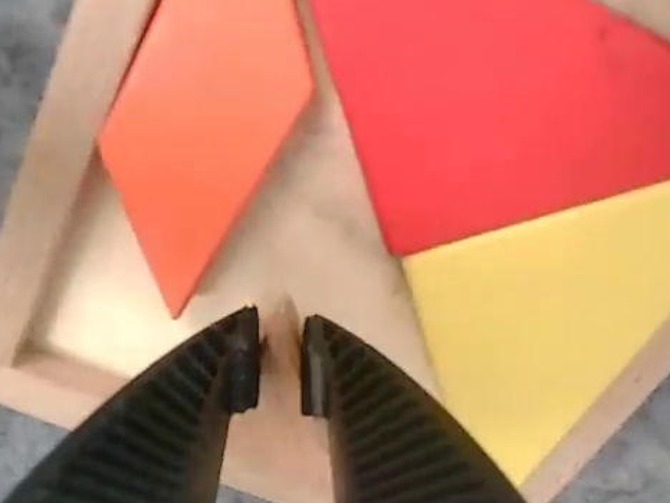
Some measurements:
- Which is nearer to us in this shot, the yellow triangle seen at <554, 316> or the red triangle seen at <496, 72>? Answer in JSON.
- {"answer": "red triangle"}
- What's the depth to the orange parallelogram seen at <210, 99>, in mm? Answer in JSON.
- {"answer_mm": 98}
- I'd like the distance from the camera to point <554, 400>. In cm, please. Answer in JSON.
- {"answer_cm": 12.7}
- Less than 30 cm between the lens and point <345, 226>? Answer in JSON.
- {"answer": true}
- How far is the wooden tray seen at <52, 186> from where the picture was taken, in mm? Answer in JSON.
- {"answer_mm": 107}
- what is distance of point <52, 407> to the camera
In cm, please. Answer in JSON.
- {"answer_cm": 12.7}
